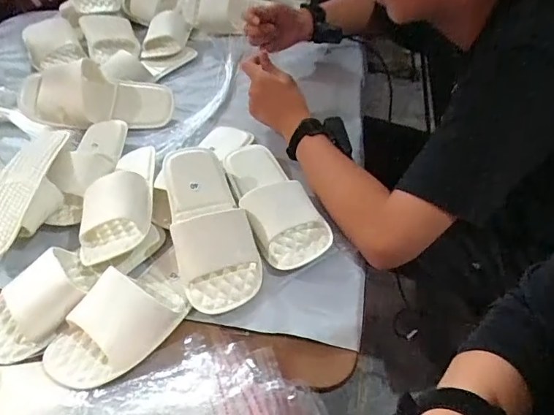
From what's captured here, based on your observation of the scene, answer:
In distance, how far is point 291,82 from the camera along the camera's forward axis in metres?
0.656

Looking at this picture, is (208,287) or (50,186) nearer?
(208,287)

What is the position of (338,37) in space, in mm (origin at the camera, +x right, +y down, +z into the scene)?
(117, -325, 818)

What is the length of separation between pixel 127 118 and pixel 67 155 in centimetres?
14.8

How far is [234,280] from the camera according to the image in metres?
0.517

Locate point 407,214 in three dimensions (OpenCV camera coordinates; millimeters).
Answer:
(157, 8, 514)

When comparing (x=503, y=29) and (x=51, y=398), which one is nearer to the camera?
(x=51, y=398)

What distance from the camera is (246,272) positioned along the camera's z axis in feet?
1.714

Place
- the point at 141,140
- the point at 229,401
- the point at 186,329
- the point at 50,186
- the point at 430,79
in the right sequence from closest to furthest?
the point at 229,401
the point at 186,329
the point at 50,186
the point at 141,140
the point at 430,79

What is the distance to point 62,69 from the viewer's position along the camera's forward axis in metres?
0.709

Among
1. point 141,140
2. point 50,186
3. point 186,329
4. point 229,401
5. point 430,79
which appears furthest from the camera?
point 430,79

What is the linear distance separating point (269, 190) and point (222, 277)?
129 mm

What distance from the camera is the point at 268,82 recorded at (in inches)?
24.45

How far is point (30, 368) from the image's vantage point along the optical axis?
45.7 cm

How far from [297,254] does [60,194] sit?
339mm

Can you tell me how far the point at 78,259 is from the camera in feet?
1.787

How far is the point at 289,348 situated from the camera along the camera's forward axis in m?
0.471

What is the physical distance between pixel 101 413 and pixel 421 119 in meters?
1.620

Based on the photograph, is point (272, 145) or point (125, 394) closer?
point (125, 394)

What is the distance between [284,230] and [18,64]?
75.5 centimetres

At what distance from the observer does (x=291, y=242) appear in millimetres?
549

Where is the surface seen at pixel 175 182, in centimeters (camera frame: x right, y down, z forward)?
(-13.2, -3.3, 55.2)

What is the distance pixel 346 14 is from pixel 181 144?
0.529 metres
